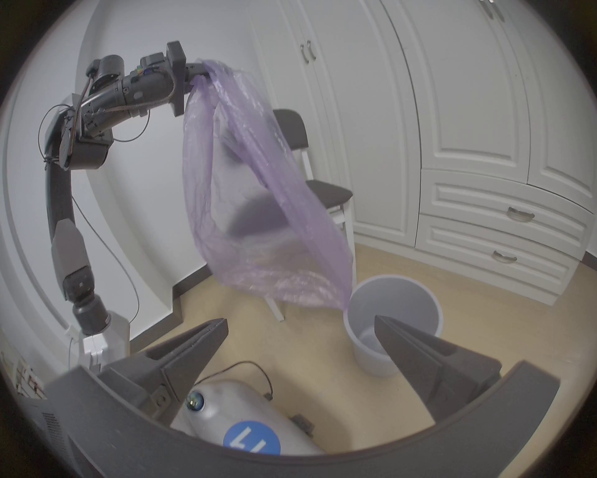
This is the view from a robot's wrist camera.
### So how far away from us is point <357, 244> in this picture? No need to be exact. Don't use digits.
ninety-five centimetres

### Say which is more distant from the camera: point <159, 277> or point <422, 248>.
point <159, 277>

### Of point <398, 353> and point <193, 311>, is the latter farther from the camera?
yep

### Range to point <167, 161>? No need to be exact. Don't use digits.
seventy-one centimetres

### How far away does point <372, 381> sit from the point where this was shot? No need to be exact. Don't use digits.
thirty-five centimetres

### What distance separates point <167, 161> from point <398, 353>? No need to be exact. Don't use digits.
one hundred fifteen centimetres

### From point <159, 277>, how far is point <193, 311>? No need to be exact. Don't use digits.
thirty centimetres

